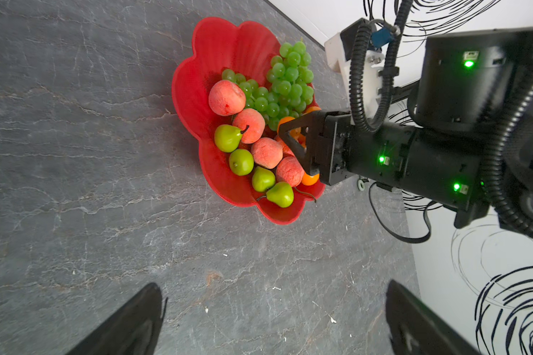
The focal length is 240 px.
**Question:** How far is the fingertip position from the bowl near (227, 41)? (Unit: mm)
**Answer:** The bowl near (227, 41) is 290 mm away.

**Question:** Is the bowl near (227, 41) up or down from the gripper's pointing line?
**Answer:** Shift up.

